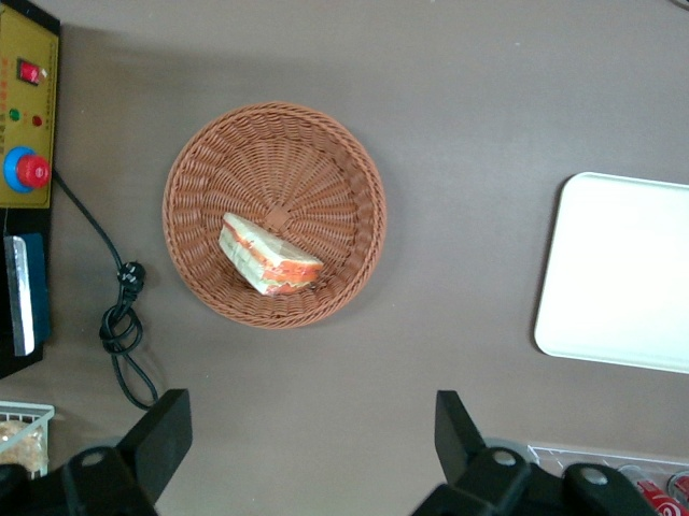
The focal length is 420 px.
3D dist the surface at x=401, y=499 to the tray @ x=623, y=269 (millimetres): 472
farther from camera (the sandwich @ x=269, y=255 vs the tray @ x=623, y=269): tray
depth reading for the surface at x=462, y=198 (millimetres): 583
